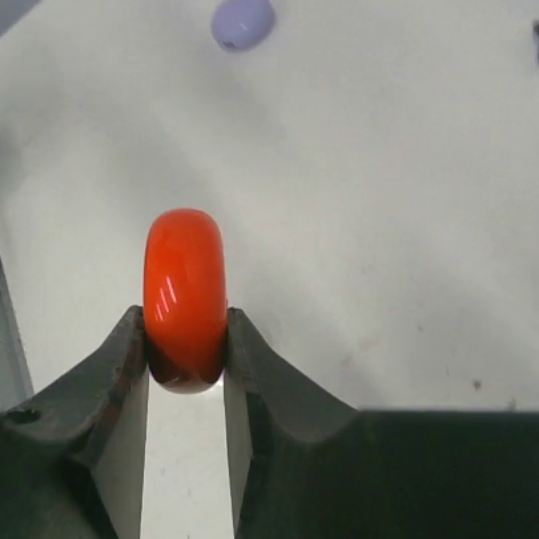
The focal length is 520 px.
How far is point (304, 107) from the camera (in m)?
0.349
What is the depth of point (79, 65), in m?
0.505
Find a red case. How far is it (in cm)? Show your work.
Position in the image: (186, 286)
Opposite edges: (184, 209), (184, 393)
Apparent size = 393 - 209 = 184 px
Actual size: about 4.7 cm
Distance from the camera = focal length * actual size / apparent size = 520 * 4.7 / 184 = 13.3 cm
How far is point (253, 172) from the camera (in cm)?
34.7
